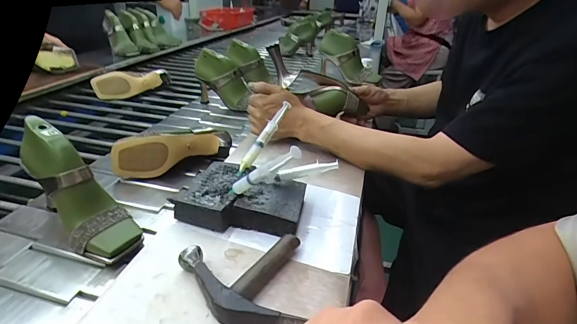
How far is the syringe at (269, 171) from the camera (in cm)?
43.9
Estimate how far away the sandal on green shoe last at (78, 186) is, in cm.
50.4
